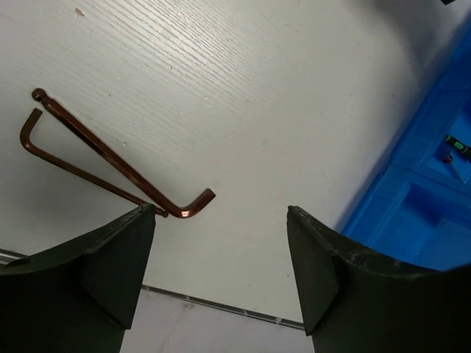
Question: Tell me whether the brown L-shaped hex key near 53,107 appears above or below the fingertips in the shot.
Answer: above

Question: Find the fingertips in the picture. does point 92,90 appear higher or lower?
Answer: higher

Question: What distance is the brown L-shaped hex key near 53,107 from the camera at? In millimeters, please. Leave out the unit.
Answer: 227

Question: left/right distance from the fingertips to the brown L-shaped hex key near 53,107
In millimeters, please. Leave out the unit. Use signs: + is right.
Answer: -135

